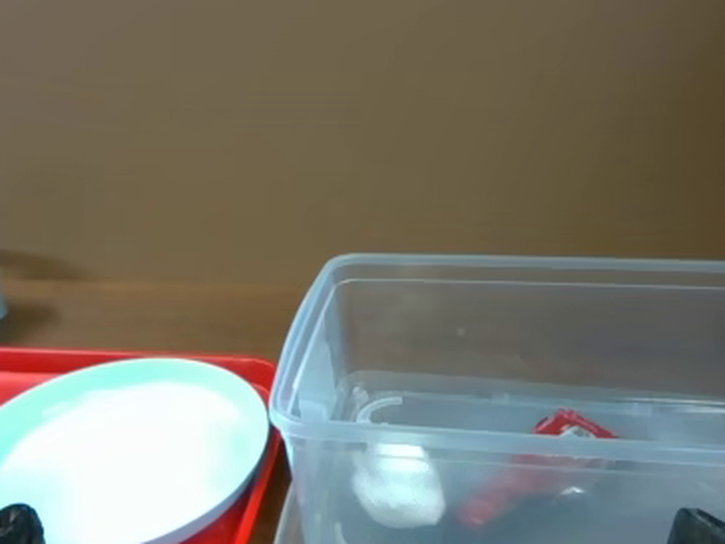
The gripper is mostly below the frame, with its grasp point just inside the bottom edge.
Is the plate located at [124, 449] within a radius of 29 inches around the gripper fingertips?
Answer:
Yes.
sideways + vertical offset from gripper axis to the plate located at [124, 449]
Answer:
5.7 inches left / 7.0 inches down.
